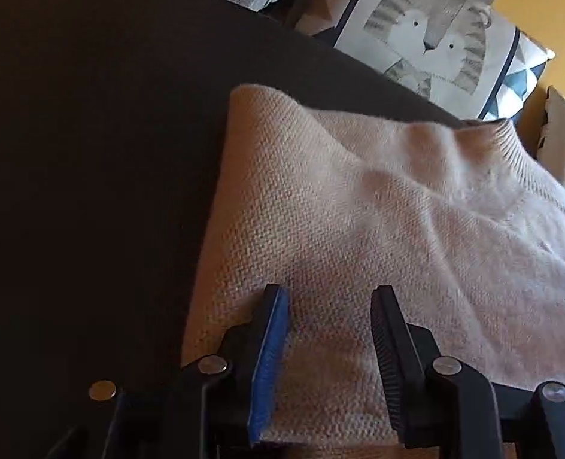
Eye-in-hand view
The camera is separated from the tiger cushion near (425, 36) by 57 centimeters.
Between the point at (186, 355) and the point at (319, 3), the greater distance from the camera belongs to the point at (319, 3).
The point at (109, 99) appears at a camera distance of 17 centimeters.
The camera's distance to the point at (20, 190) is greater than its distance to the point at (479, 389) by 6 centimeters.
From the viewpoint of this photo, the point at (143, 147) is 17 centimeters away.
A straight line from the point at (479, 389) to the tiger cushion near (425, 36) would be 67 centimeters long.
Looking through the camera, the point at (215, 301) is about 11 centimeters away.
